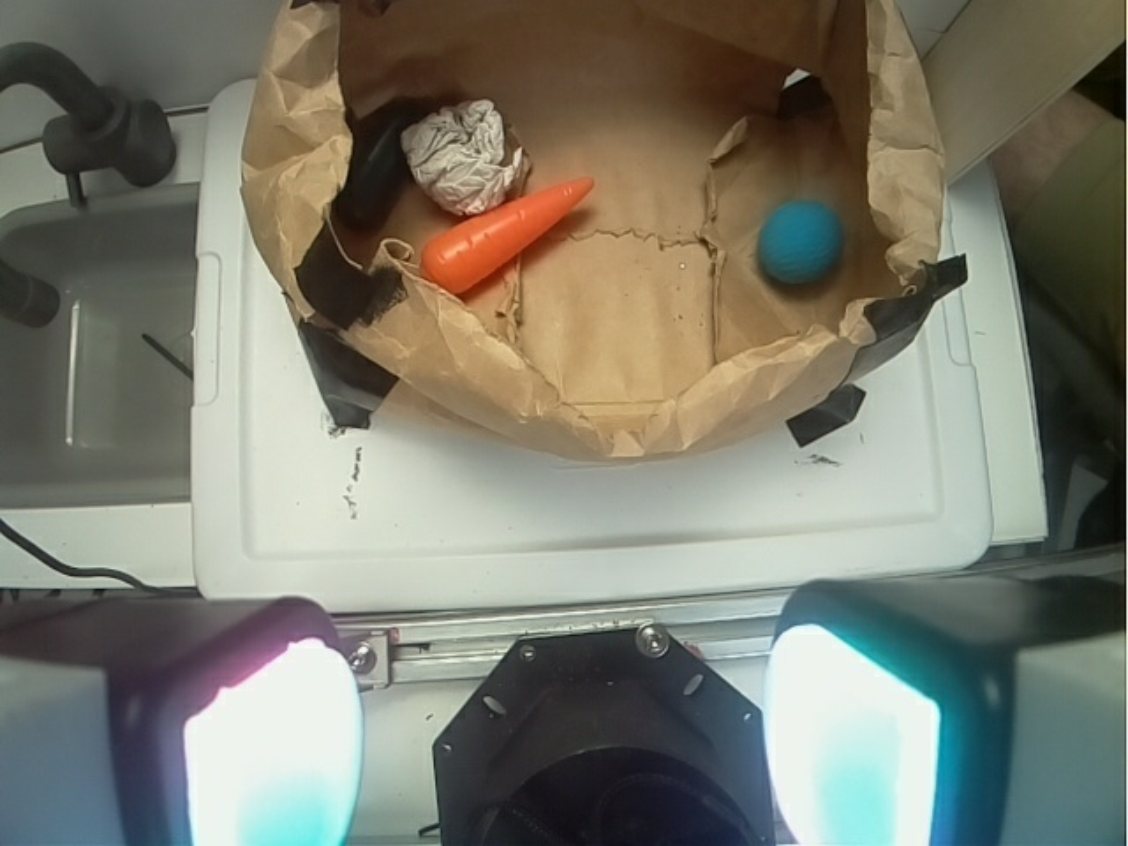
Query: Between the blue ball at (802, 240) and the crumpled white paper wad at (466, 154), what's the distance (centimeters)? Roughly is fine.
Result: 17 centimeters
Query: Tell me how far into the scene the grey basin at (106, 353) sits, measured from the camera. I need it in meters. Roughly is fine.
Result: 0.32 meters
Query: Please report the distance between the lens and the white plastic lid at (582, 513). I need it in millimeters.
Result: 294 millimeters
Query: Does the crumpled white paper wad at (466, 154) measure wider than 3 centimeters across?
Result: yes
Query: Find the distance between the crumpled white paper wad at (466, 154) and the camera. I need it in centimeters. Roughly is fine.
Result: 28 centimeters
